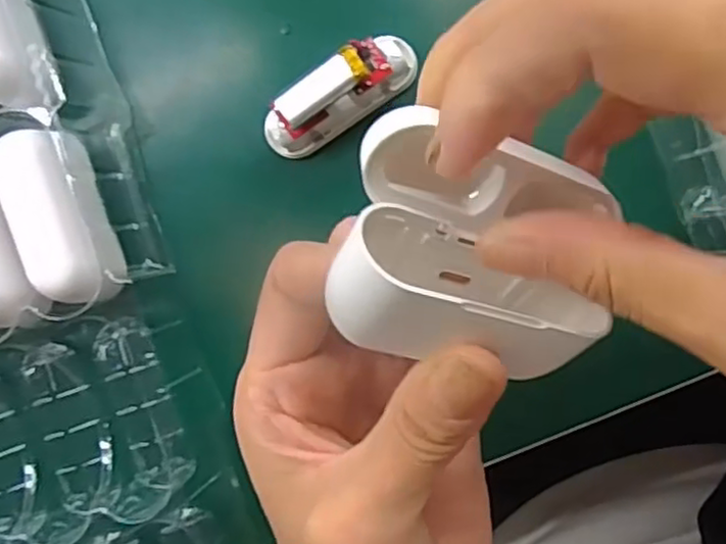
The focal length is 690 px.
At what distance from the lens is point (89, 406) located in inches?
11.30

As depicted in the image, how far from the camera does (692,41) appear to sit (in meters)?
0.096

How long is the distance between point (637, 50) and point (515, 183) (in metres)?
0.054

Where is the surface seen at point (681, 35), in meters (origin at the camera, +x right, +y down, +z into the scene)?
(0.049, -0.036, 0.096)

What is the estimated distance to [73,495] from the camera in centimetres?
29.2

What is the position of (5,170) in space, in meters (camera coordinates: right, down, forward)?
(-0.119, -0.036, 0.259)

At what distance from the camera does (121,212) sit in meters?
0.278

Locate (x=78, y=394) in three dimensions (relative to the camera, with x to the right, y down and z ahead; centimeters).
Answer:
(-10.5, 4.6, 28.7)

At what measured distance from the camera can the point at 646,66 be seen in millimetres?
100

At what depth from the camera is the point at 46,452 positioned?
289mm

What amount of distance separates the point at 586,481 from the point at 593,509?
2.0 cm

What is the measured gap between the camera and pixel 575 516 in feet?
1.168

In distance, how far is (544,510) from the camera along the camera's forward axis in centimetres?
36.8

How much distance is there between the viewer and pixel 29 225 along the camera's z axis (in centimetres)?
25.9
